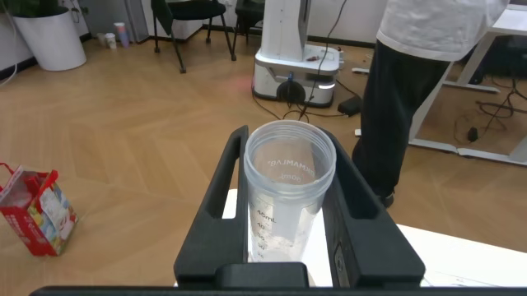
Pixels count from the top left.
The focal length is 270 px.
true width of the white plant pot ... 35.4 cm
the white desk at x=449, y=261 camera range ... 31.0 cm
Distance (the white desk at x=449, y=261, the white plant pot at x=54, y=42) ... 266.4 cm
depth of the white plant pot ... 203.1 cm
